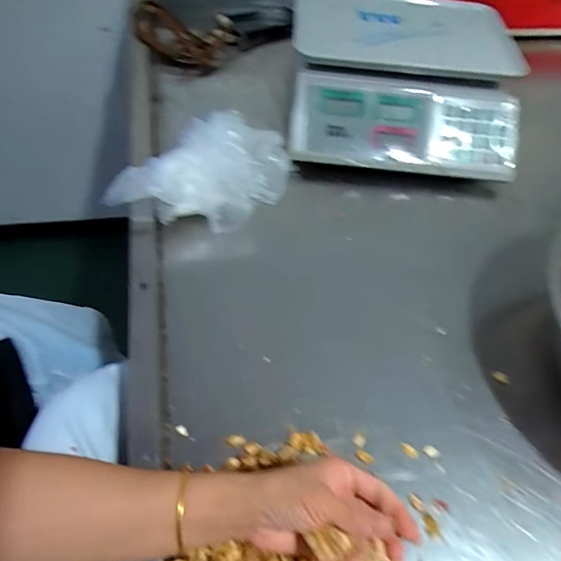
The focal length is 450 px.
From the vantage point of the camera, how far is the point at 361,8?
531 mm

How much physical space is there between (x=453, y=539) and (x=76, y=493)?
0.296 metres

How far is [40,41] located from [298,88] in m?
0.467

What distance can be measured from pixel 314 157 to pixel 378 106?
0.306 feet

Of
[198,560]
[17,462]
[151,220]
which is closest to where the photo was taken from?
[17,462]

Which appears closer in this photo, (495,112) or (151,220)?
(151,220)

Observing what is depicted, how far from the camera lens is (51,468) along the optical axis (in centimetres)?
27.8

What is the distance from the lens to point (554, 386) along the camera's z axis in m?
0.495

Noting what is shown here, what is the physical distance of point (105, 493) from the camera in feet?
0.918

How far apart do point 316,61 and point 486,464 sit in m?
0.454

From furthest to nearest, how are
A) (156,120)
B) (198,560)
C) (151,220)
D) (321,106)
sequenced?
1. (156,120)
2. (321,106)
3. (151,220)
4. (198,560)

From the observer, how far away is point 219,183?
464 millimetres

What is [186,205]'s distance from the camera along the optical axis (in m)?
0.470

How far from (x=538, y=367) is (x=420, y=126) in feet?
1.028

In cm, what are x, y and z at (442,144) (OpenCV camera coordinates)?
(19.8, -16.6, 54.6)

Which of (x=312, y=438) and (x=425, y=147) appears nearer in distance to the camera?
(x=312, y=438)

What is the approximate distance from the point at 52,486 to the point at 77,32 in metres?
0.635

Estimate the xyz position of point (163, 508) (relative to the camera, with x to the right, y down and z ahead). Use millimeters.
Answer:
(-75, 145, 284)

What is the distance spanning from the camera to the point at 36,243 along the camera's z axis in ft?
3.061

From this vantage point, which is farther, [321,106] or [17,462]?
[321,106]

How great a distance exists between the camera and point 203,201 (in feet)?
1.553

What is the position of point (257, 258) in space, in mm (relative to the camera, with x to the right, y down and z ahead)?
(-28, -27, 550)

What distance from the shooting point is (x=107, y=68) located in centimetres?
67.9
